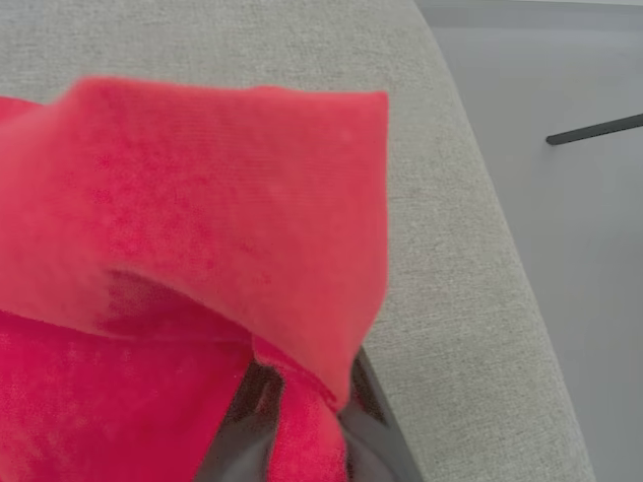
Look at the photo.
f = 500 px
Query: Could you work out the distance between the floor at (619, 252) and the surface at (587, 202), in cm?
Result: approx 9.4 centimetres
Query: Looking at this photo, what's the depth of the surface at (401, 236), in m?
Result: 0.254 metres.
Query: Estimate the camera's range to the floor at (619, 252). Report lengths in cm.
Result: Somewhere near 83.1 centimetres.
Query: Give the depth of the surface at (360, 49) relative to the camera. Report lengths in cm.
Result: Depth: 31.0 centimetres.
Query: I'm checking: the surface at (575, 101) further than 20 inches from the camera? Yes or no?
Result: Yes.
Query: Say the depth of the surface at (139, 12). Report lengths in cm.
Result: 28.0 centimetres.
